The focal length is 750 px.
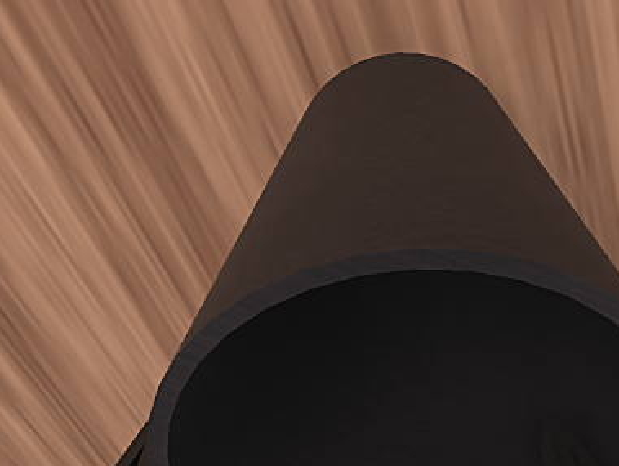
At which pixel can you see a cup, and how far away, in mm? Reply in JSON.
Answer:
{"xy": [412, 375], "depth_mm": 173}

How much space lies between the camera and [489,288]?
181mm

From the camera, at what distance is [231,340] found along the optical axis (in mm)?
140

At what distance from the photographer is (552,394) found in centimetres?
14.6

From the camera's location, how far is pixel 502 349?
16.6 cm

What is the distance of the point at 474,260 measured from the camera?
0.290 feet

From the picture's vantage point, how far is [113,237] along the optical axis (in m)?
0.221

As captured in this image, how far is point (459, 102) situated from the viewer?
0.149 metres

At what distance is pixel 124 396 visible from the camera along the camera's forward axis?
25.5 cm
